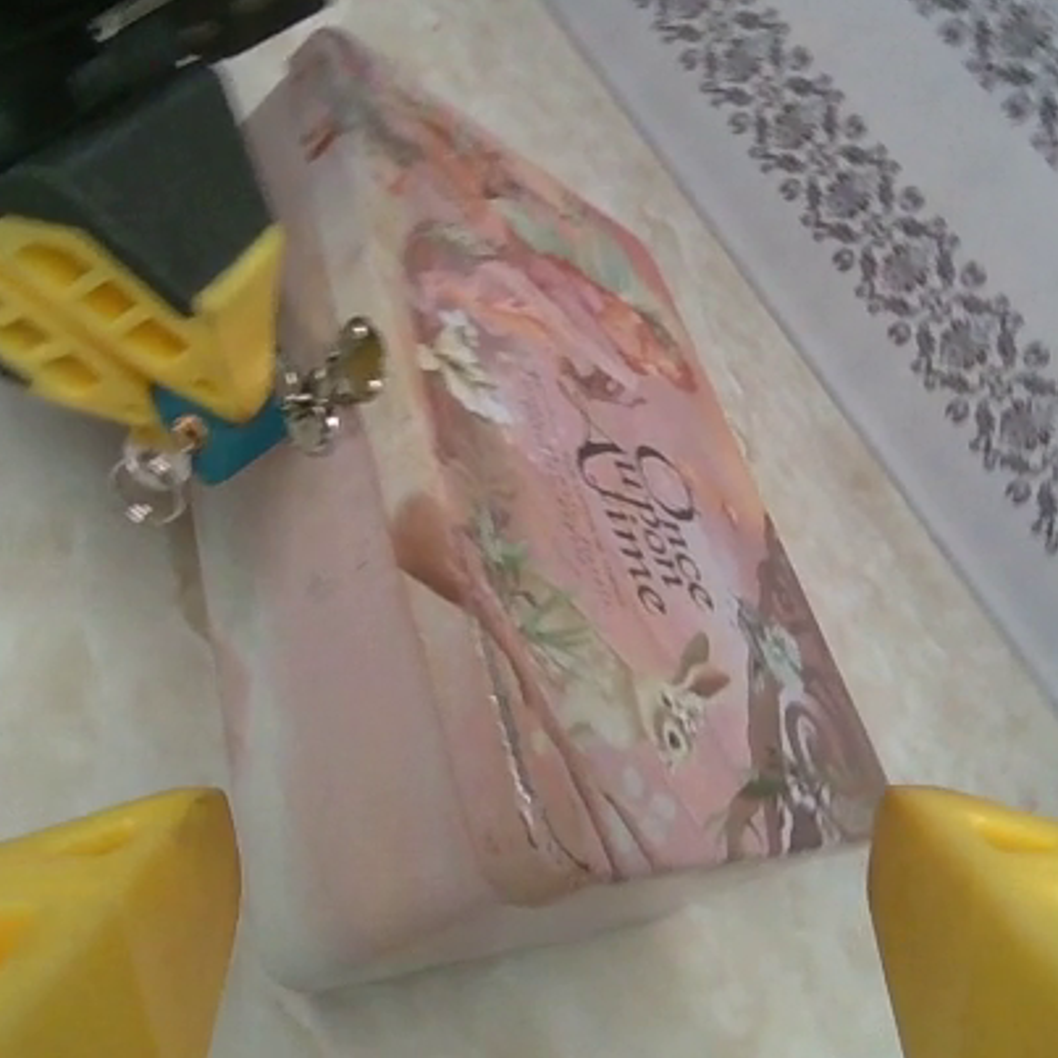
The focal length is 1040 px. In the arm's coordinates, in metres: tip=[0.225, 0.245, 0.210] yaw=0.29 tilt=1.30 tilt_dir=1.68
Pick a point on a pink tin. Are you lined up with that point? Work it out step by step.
Pink tin: at (576, 571)
Going straight down, the gripper lands: below the picture
Gap right in the picture ≈ 0.059 m
Gap up in the picture ≈ 0.115 m
Picture right, in the arm's axes = (cos(yaw), sin(yaw)) = (cos(0.29), sin(0.29)) = (0.958, 0.286)
Picture up, in the arm's axes = (-sin(yaw), cos(yaw)) = (-0.286, 0.958)
Move = gap right × picture right + gap up × picture up = 0.059 × (0.958, 0.286) + 0.115 × (-0.286, 0.958) = (0.024, 0.127) m
Target = tip + move = (0.225, 0.245) + (0.024, 0.127) = (0.249, 0.372) m
Length of the move = √(0.024² + 0.127²) = 0.129 m
Lined up (within 0.02 m)? 0.129 ≥ 0.02, so no
